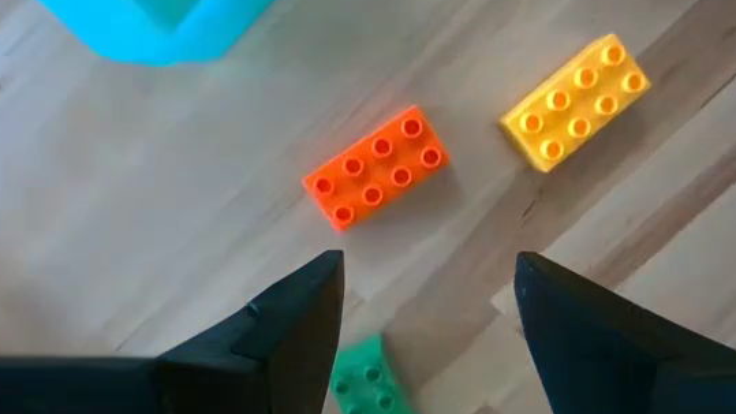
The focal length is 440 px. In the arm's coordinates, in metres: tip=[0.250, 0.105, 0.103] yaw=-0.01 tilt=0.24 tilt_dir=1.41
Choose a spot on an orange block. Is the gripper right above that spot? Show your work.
Orange block: pixel (376, 170)
Going straight down, the gripper lands at: (409, 208)
Error right in the image ≈ -0.017 m
Error up in the image ≈ 0.021 m
Image right, in the arm's axes = (cos(yaw), sin(yaw)) = (cos(-0.01), sin(-0.01)) = (1.000, -0.010)
Image up, in the arm's axes = (-sin(yaw), cos(yaw)) = (0.010, 1.000)
Move = error right * image right + error up * image up = -0.017 * (1.000, -0.010) + 0.021 * (0.010, 1.000) = (-0.017, 0.021) m
New position = tip + move = (0.250, 0.105) + (-0.017, 0.021) = (0.233, 0.126) m
Length of the move = sqrt((-0.017)^2 + 0.021^2) = 0.027 m
Lined up (within 0.02 m)? 0.027 >= 0.02, so no
